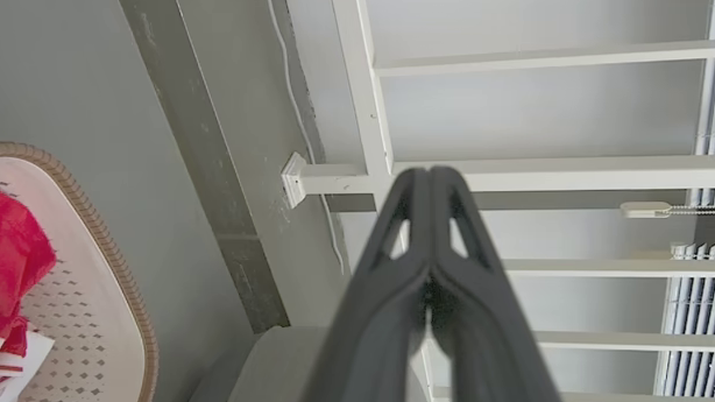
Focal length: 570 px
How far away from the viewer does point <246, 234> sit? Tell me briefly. Estimated at 87.7 cm.
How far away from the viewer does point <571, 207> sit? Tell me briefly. Estimated at 109.9 cm.
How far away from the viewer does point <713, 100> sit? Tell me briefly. Estimated at 78.3 cm.
